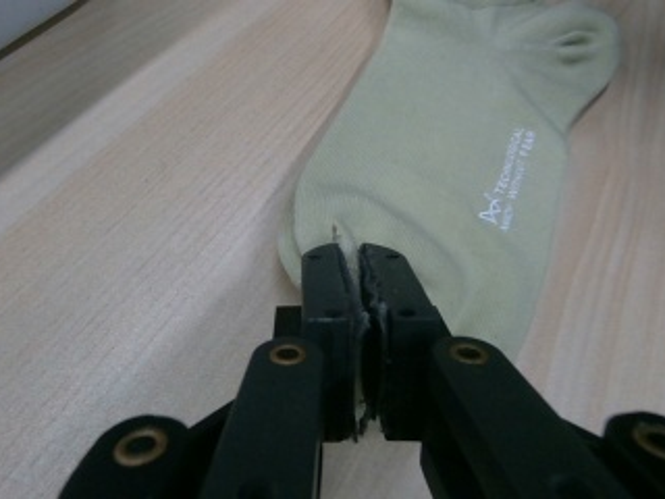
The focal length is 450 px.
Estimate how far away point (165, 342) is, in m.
0.111
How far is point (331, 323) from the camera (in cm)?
7.5
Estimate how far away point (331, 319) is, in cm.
7.5
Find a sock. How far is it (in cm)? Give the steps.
Position in the image: (435, 171)
Endpoints: (339, 111), (560, 185)
Apparent size = sqrt((560 - 339)**2 + (185 - 111)**2) = 233 px
Real size ~ 8.0 cm
Depth = focal length * real size / apparent size = 450 * 8.0 / 233 = 15.5 cm
